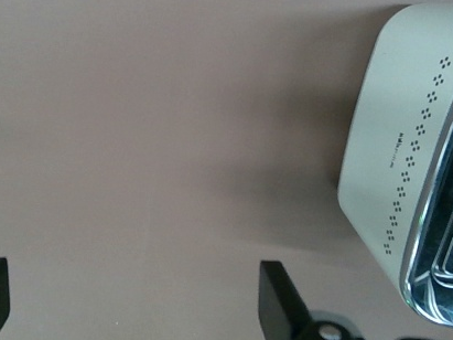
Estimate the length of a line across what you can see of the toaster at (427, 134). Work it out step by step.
Real size ≈ 26.8 cm
Edges: (427, 4), (427, 317)
Size in the image = 317 − 4 = 313 px
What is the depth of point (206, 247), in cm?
52.7
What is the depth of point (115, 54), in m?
0.468
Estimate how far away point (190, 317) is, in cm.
55.7
